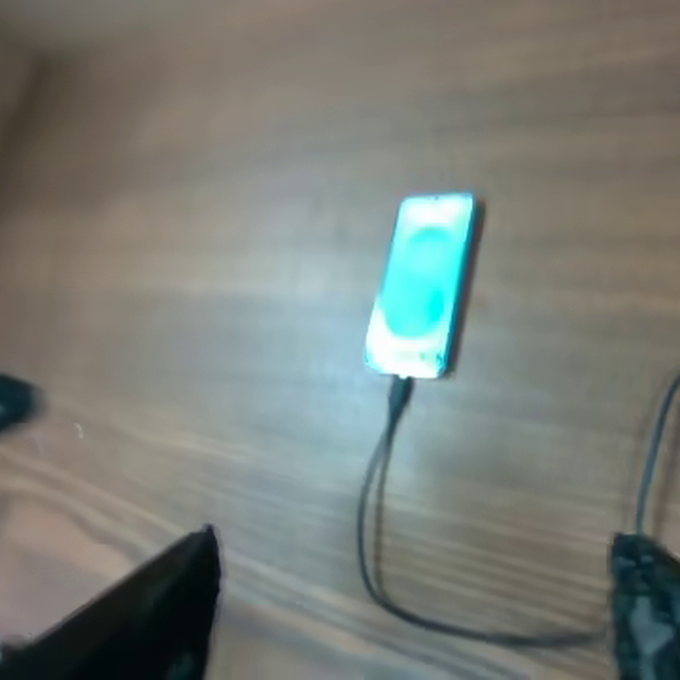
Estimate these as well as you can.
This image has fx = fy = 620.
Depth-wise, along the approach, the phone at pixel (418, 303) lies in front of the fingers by 36.7 cm.
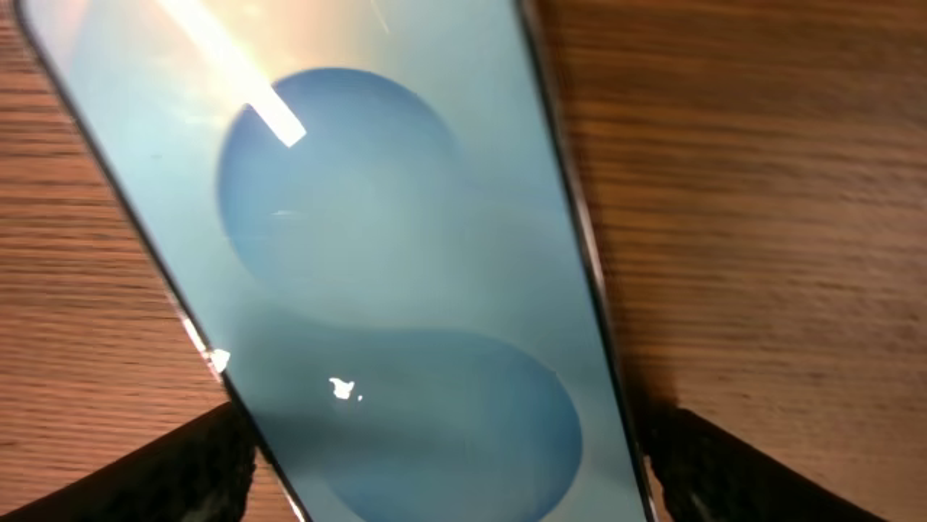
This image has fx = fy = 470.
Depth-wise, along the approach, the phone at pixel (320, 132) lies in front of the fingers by 0.6 cm.
